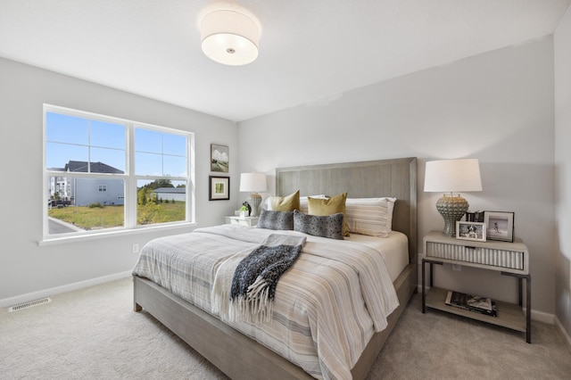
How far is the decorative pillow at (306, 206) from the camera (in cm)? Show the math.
Edge pixels: (299, 200), (329, 198)
Physical span ≈ 37.2 cm
Apparent span = √((329 − 299)² + (200 − 198)²) = 30 px
Focal length ≈ 240 px
Distance from the camera = focal length × physical span ÷ apparent span = 240 × 37.2 ÷ 30 = 297.6 cm
